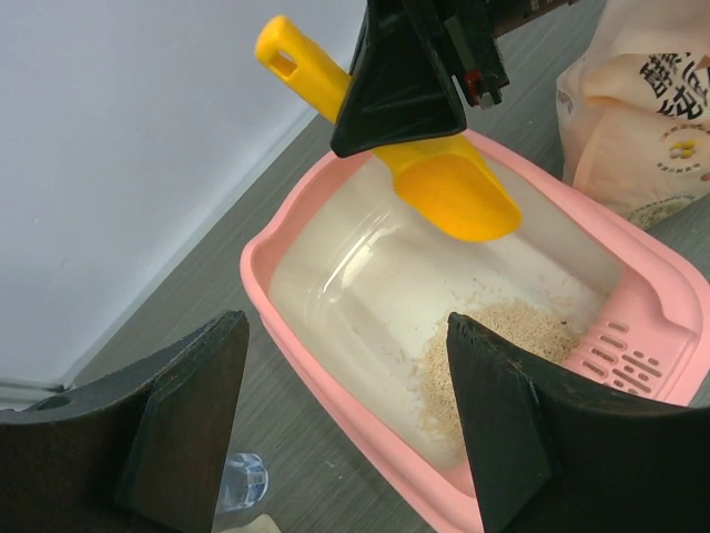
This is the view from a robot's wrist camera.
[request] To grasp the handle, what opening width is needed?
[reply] approximately 2.6cm
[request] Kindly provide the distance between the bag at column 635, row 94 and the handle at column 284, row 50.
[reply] approximately 22.0cm
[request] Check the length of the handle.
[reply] approximately 5.3cm
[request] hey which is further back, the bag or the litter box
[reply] the litter box
